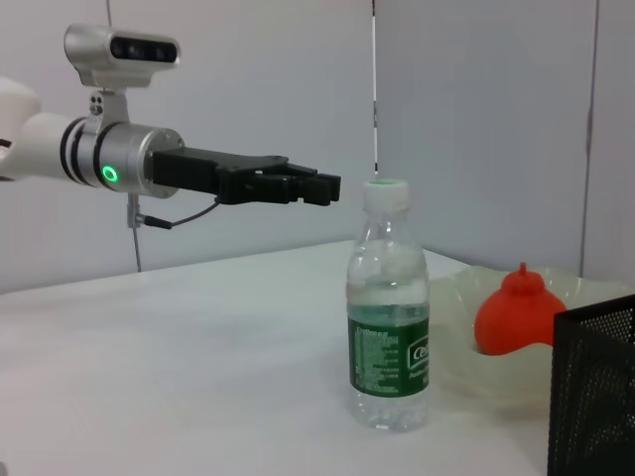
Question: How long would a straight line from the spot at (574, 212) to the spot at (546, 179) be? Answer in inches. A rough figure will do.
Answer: 2

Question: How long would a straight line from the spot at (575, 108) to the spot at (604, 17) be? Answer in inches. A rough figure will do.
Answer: 4

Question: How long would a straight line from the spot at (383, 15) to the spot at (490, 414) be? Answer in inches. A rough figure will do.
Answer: 27

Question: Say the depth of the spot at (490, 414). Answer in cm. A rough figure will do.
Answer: 45

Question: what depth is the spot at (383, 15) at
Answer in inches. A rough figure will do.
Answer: 37

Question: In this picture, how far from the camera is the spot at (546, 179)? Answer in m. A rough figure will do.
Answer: 0.71

